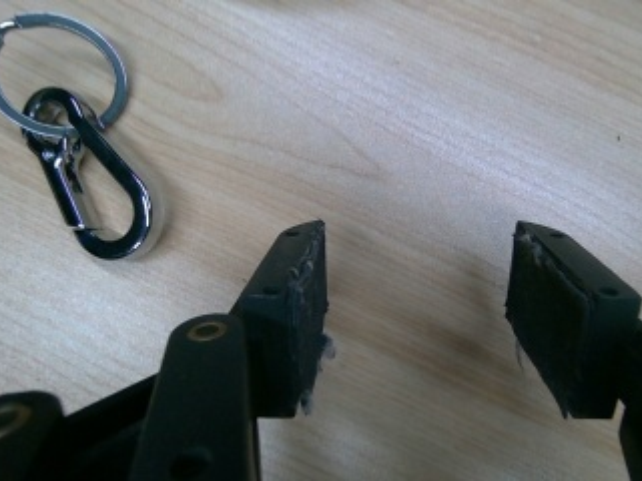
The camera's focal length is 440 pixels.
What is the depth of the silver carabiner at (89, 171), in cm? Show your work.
True size: about 4.6 cm
Edges: (48, 88), (130, 253)
Size in the image = sqrt((130 - 48)^2 + (253 - 88)^2) = 184 px
Depth = focal length * true size / size in the image = 440 * 4.6 / 184 = 11.0 cm
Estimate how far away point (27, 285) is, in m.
0.11
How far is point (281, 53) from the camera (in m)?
0.12
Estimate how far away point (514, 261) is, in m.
0.09
